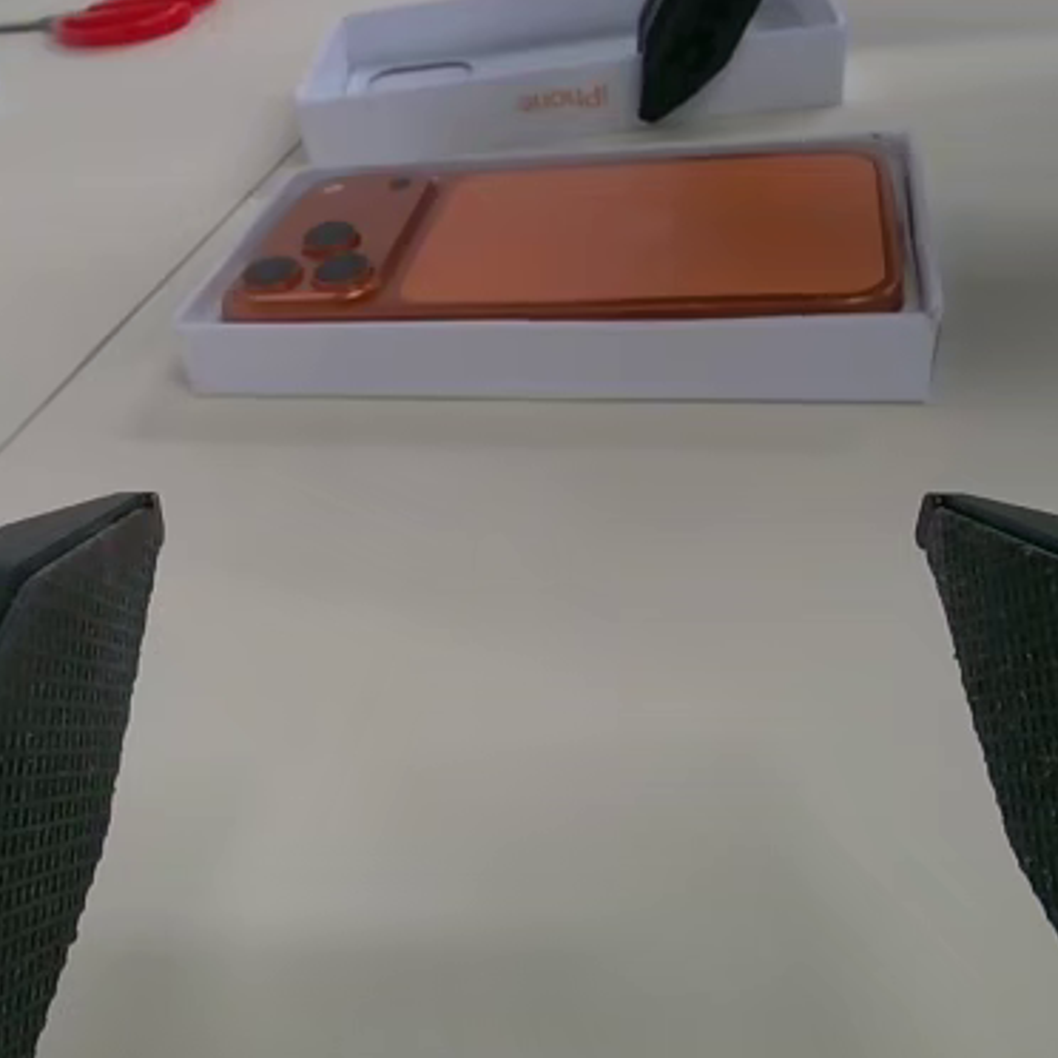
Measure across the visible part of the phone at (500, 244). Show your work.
Physical span: about 15.4 cm
Edges: (255, 255), (900, 228)
Apparent span = sqrt((900 - 255)^2 + (255 - 228)^2) = 646 px
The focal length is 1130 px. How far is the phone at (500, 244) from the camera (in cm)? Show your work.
Distance = focal length * physical span / apparent span = 1130 * 15.4 / 646 = 26.9 cm
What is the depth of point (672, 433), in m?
0.237
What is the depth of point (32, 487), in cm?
26.5
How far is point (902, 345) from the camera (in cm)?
22.3
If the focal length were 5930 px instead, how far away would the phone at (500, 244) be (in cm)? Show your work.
Distance = focal length * physical span / apparent span = 5930 * 15.4 / 646 = 141.4 cm
